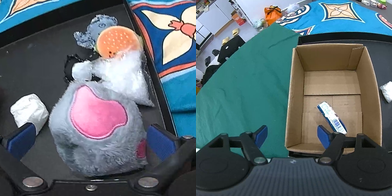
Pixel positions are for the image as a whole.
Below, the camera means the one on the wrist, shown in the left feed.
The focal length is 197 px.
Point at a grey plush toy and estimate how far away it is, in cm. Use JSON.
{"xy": [98, 131], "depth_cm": 13.4}
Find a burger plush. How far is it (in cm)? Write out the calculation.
Position in the image: (115, 41)
Opposite edges: (96, 45), (139, 37)
Span in pixels = √((139 - 96)² + (45 - 37)²) = 44 px
Actual span ≈ 5.3 cm
Depth = focal length · actual span / span in pixels = 197 · 5.3 / 44 = 23.7 cm
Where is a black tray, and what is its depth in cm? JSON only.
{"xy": [22, 68], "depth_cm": 30.1}
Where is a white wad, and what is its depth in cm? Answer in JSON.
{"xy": [30, 111], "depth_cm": 21.1}
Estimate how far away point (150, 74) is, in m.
0.204
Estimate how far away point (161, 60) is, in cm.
23.3
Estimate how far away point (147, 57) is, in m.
0.207
